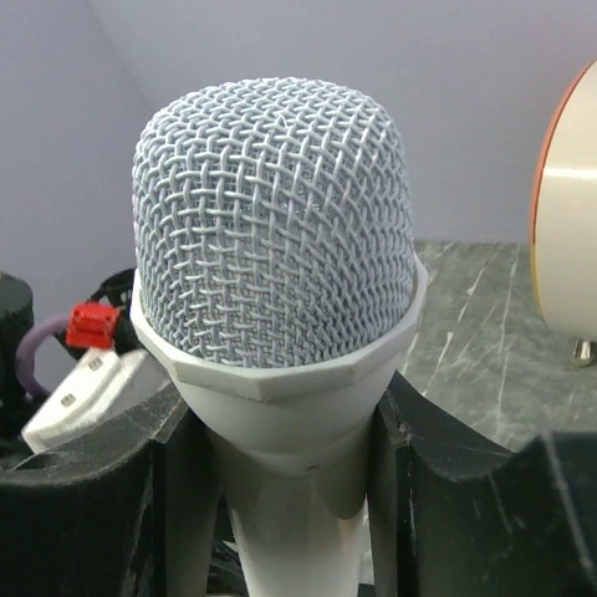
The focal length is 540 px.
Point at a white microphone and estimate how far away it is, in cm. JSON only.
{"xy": [281, 276], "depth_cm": 7.6}
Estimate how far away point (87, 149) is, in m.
0.796
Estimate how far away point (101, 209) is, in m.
0.826
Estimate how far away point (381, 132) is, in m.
0.079
